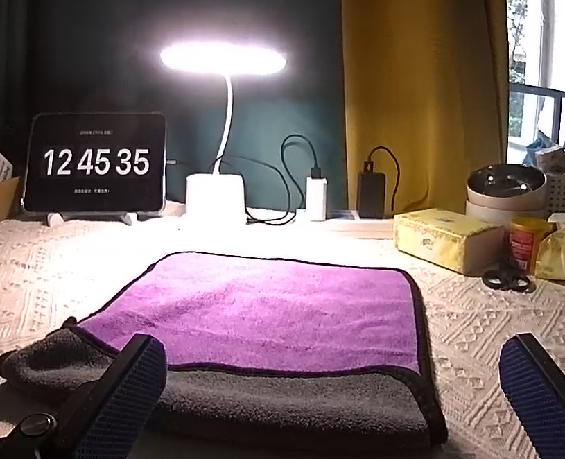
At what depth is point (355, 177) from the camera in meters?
0.70

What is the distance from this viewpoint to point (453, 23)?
0.55 m

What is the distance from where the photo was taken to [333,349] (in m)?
0.32

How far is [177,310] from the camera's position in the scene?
373 mm

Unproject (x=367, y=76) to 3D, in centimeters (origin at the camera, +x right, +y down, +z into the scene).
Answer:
(13.0, -24.2, 63.7)

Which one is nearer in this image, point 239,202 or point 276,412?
point 276,412

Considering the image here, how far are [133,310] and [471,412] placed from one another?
28.5 centimetres

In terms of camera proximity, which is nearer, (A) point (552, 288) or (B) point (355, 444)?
(B) point (355, 444)

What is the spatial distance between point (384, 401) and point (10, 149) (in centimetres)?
79.1

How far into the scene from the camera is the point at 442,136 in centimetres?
61.1

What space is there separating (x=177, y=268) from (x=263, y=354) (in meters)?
0.20

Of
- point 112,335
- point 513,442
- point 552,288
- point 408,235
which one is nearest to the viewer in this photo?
point 513,442

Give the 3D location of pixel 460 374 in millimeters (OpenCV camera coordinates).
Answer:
(131, 110, 288)

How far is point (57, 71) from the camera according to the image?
0.68 metres

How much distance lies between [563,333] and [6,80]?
0.95 m

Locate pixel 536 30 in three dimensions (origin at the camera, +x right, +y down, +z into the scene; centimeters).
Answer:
(149.2, -119.6, 201.6)

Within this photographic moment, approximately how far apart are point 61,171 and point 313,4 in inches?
19.28

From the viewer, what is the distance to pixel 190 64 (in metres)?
0.52

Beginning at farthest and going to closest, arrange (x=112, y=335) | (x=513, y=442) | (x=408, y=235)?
(x=408, y=235) → (x=112, y=335) → (x=513, y=442)

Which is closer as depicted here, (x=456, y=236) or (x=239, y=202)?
(x=456, y=236)

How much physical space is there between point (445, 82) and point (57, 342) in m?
0.59

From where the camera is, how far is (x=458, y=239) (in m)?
0.47

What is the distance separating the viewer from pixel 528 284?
1.397 ft
